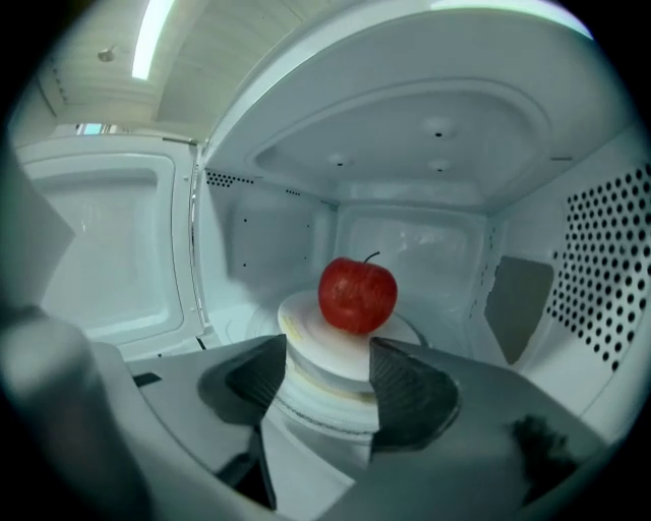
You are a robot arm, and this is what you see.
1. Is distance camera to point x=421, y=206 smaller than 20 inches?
yes
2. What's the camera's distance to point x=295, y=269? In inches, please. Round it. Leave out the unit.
11
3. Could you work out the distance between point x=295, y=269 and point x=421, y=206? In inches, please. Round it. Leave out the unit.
10
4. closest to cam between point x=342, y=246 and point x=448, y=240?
point x=448, y=240
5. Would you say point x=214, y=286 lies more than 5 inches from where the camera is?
yes
